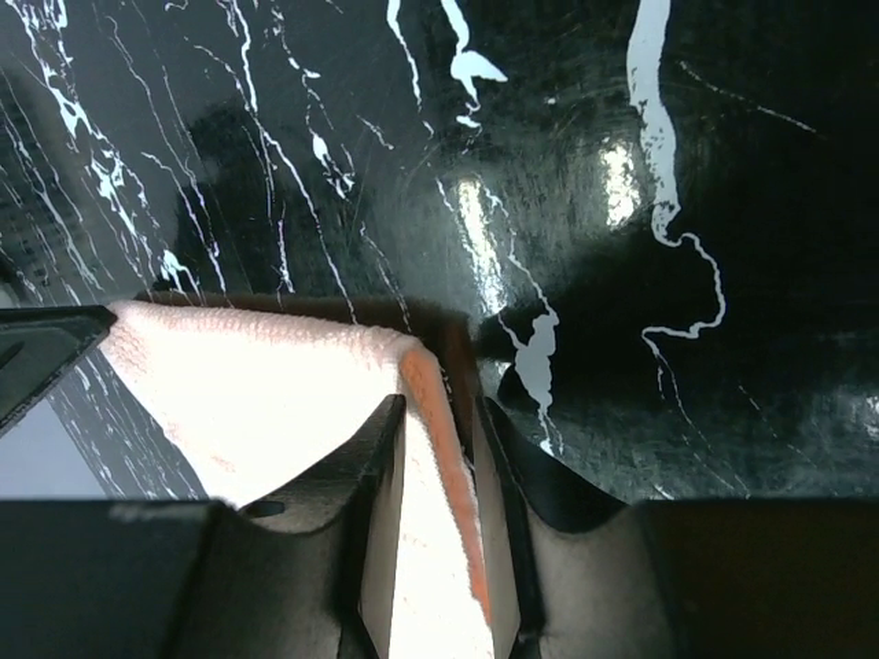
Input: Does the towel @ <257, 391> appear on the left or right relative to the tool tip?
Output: My answer: left.
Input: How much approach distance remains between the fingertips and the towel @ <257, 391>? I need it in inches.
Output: It's 1.7 inches.
